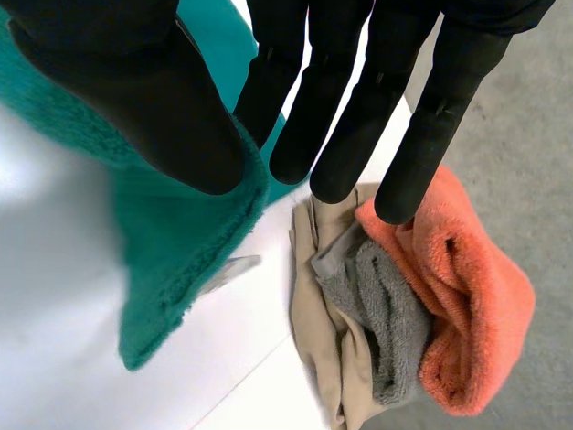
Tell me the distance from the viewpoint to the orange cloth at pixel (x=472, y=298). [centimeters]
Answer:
Around 24.5 centimeters.
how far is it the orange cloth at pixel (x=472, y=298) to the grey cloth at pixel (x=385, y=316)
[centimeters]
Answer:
Around 8.3 centimeters.
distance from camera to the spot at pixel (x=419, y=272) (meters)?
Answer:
Around 0.285 meters.
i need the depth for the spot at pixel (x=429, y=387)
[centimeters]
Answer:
Around 29.5 centimeters.
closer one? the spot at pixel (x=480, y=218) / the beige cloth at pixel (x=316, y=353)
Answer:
The beige cloth at pixel (x=316, y=353).
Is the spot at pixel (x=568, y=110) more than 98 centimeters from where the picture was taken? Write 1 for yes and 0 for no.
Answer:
0
